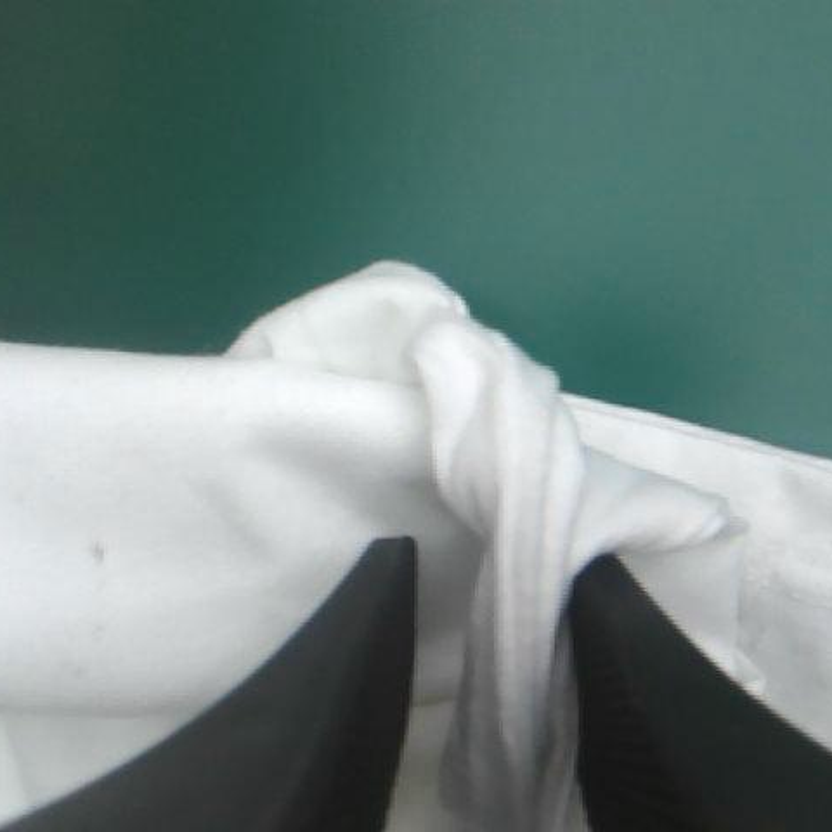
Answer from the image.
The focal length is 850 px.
Move the jaws to point at the T-shirt at (134, 503): how far each way? Report lengths in centimeters.
left: 5.4 cm; up: 0.8 cm
Along the approach direction, how far is the T-shirt at (134, 503) past the fingertips? Report lengths in centimeters.
about 1.3 cm
